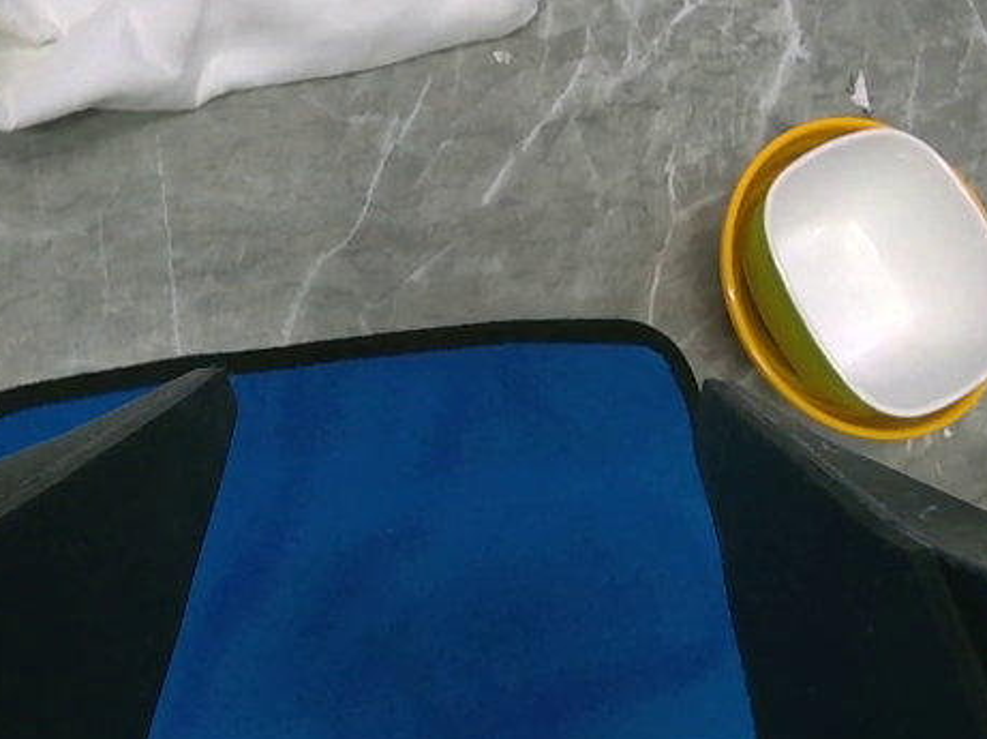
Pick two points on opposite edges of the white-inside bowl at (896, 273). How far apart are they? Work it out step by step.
Physical size ≈ 10.4 cm
Edges: (824, 143), (963, 392)
Apparent size = √((963 − 824)² + (392 − 143)²) = 285 px
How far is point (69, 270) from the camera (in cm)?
29.8
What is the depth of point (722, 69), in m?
0.383
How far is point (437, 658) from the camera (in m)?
0.295
